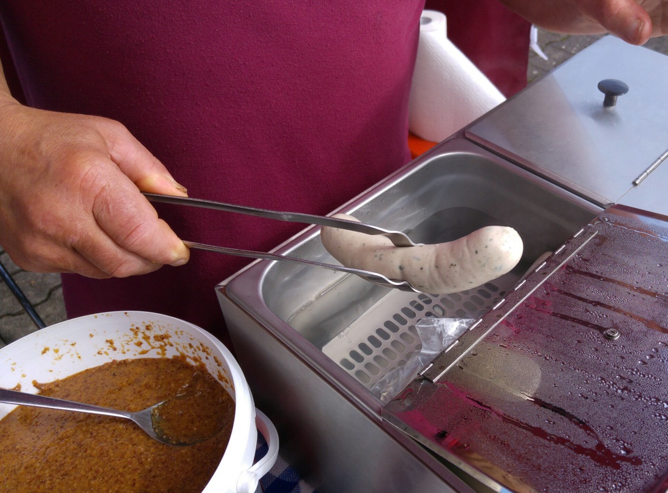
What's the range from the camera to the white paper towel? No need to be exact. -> 679 millimeters
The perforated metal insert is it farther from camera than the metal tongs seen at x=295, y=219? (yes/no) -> Yes
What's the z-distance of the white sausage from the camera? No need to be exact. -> 386 millimeters
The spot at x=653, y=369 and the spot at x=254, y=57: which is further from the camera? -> The spot at x=254, y=57
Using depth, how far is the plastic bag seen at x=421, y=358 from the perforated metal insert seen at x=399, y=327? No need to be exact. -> 57 millimeters
